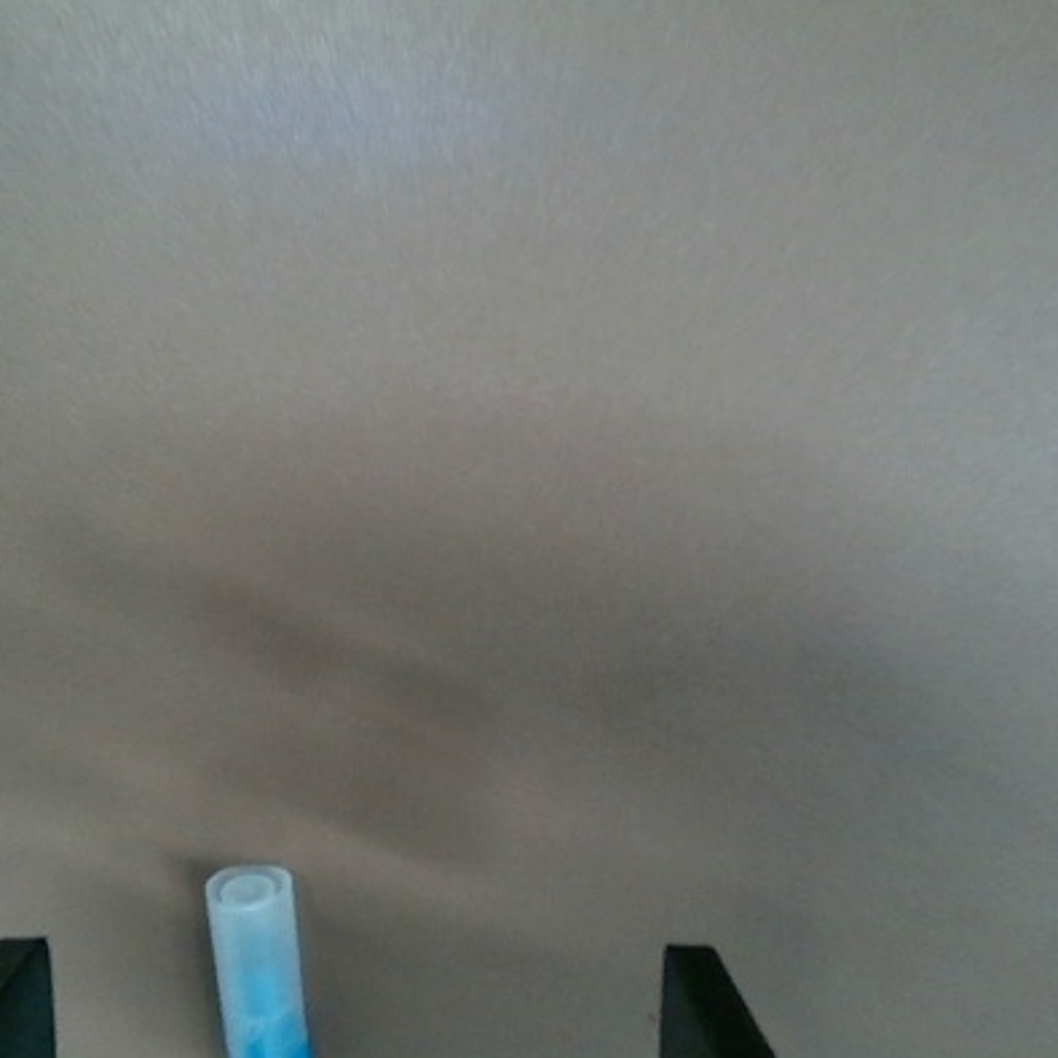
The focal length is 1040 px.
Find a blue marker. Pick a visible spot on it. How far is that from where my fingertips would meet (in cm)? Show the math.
Where the fingertips would meet: at (369, 971), depth ≈ 16.4 cm
Blue marker: at (269, 1032), depth ≈ 19.2 cm
Ahead = object depth − fingertip depth = 19.2 − 16.4 = 2.8 cm
Right of the fingertips ≈ -2.0 cm
Down from the fingertips ≈ 2.2 cm
Total distance = √(ahead² + right² + down²) = √(2.8² + (-2.0)² + 2.2²) = 4.1 cm
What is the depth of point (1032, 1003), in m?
0.20
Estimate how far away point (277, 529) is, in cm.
17.3
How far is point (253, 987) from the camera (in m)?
0.19
